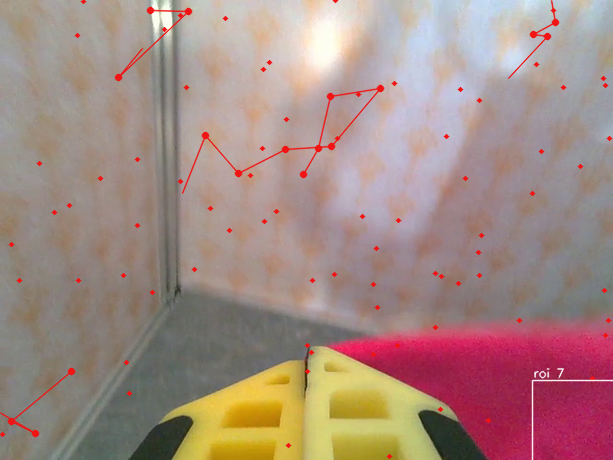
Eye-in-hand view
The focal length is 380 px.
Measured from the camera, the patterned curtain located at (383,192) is 0.674 metres away.
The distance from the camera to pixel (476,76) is 0.560 metres.
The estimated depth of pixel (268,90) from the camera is 0.615 metres.
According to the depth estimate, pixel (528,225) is 0.664 metres from the camera.
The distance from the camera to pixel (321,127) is 0.634 metres.
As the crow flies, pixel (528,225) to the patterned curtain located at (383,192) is 0.263 metres.
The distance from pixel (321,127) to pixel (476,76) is 0.248 metres.
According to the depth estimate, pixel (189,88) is 0.632 metres from the camera.
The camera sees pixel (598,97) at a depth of 0.550 metres.
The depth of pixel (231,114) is 0.644 metres.
